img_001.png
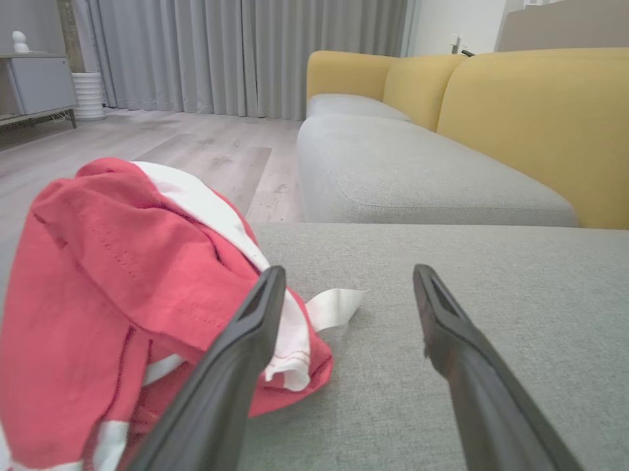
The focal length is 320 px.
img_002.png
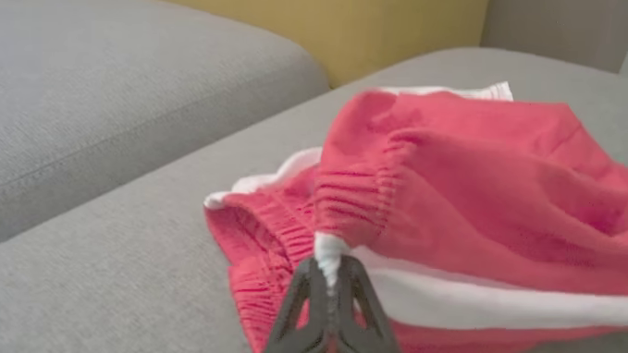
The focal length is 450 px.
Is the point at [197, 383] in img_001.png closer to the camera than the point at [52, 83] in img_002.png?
yep
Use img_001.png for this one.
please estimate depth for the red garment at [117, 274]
0.14 m
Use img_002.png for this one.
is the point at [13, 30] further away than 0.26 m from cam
yep
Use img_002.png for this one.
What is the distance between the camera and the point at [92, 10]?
0.71 m
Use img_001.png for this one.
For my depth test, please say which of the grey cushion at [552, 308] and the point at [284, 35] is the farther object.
the point at [284, 35]
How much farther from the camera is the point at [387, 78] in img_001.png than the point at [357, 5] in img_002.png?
1.81 m
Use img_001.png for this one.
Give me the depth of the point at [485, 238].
0.37 m
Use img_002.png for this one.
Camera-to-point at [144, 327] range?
0.19 m
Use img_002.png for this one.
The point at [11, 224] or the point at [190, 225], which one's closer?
the point at [190, 225]
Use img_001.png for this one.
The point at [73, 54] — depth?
2.63 m
